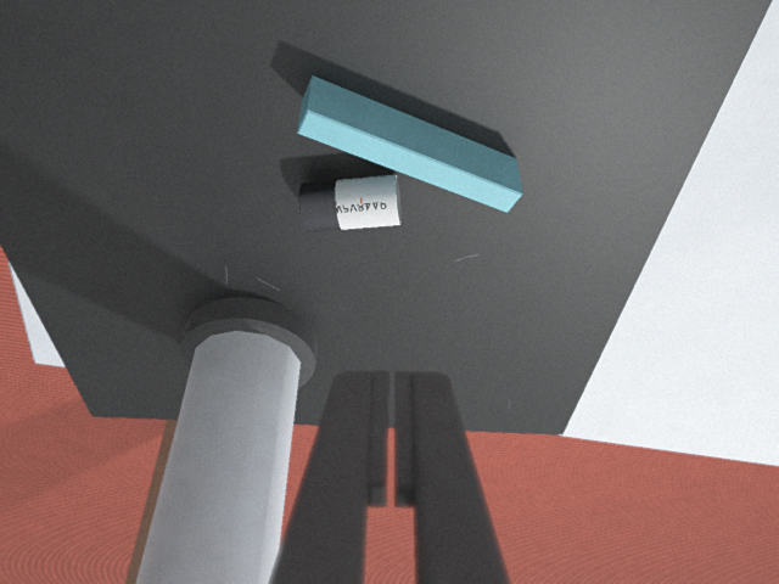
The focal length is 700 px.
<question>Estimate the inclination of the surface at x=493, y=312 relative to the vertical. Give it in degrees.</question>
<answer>90°</answer>
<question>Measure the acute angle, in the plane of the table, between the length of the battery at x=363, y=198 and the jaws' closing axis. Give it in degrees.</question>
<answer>7°</answer>
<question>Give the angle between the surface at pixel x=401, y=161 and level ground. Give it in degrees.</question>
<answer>0°</answer>
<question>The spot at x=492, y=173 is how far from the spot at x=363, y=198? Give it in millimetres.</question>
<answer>65 mm</answer>
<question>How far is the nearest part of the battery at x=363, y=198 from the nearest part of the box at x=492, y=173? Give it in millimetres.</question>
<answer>17 mm</answer>
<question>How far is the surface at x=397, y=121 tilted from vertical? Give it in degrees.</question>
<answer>0°</answer>
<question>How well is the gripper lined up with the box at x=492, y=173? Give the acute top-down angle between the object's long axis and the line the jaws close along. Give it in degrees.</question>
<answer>25°</answer>
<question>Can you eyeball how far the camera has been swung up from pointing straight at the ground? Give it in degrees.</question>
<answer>49°</answer>
